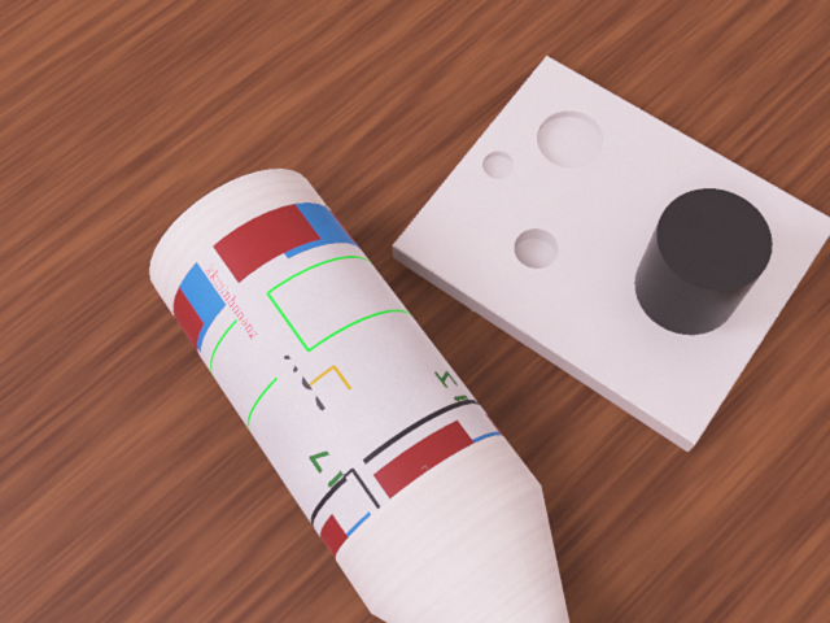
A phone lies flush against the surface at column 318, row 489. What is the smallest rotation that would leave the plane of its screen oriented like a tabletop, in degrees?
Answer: 52 degrees.
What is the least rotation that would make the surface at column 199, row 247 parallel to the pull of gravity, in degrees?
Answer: 64 degrees.
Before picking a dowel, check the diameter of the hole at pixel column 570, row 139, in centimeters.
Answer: 2.5 cm.
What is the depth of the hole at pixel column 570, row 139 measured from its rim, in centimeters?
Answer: 0.4 cm.
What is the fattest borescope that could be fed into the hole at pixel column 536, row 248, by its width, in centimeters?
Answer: 1.6 cm.
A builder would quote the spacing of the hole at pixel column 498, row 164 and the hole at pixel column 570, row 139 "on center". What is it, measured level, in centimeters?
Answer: 2.9 cm.
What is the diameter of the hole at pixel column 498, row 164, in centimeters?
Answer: 1.2 cm.
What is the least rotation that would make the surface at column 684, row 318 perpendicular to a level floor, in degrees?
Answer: 0 degrees.
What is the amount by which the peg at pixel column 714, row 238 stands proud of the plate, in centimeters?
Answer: 3.8 cm.
